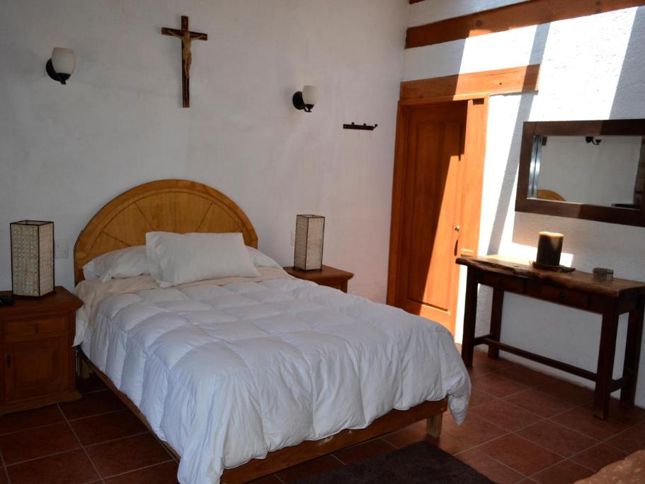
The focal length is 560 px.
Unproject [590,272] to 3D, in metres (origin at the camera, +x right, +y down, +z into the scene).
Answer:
(1.84, 0.21, 3.84)

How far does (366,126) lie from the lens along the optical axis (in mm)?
4988

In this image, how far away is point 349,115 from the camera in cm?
491

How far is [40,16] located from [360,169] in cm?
272

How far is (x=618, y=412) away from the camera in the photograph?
3527mm

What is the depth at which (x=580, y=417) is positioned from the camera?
11.2 feet

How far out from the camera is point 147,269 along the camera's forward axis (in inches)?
143

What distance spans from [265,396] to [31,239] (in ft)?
5.92

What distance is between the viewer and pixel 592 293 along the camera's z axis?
340cm

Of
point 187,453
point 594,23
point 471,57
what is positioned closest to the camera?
point 187,453

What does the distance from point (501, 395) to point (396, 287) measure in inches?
72.6

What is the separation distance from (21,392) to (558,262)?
11.1ft

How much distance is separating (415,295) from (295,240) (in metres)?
1.47

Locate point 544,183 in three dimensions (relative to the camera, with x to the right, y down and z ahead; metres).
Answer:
(1.60, -0.42, 4.04)

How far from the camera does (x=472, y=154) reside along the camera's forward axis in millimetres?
4585

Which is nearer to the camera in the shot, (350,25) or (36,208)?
(36,208)

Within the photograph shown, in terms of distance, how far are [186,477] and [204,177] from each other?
2.52 metres

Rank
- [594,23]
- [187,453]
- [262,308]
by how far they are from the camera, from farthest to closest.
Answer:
[594,23], [262,308], [187,453]

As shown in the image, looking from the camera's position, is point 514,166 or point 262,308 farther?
point 514,166

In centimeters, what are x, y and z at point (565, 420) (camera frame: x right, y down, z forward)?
(146, 108, 337)

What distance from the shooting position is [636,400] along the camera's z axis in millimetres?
3621

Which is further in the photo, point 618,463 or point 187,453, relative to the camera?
point 187,453

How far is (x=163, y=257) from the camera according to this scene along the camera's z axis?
3.60m
